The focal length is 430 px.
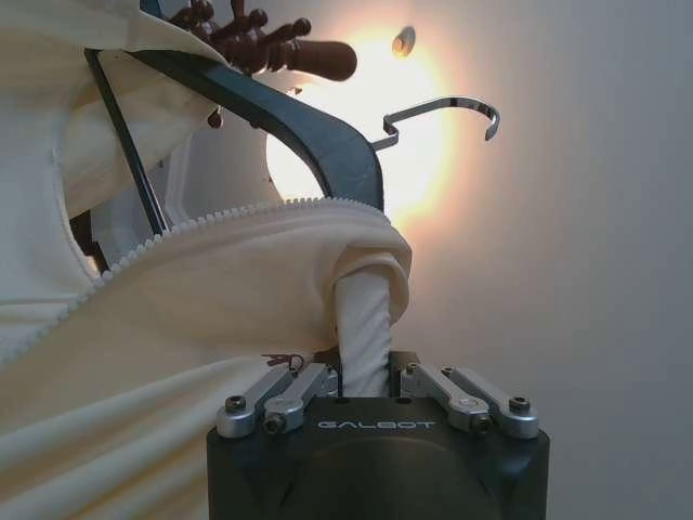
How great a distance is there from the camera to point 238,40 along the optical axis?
30.27 inches

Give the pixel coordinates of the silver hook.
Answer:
(442, 105)

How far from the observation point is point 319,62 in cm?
90.7
